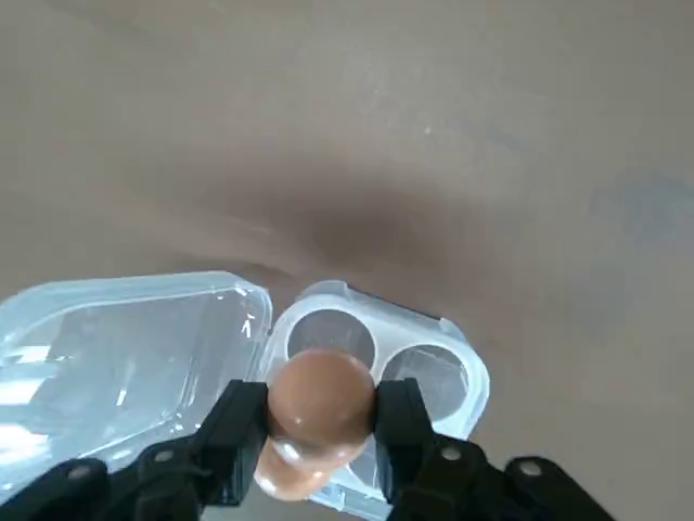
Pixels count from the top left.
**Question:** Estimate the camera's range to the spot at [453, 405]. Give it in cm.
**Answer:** Depth: 20.2 cm.

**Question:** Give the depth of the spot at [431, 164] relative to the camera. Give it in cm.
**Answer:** I'd say 20.2 cm.

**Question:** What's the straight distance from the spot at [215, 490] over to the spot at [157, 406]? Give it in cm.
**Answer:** About 10.6 cm.

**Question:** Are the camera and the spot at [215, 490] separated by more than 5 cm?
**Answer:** yes

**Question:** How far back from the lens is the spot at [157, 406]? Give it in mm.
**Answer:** It's roughly 191 mm from the lens.

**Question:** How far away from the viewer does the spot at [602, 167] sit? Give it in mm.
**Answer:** The camera is 198 mm from the spot at [602, 167].

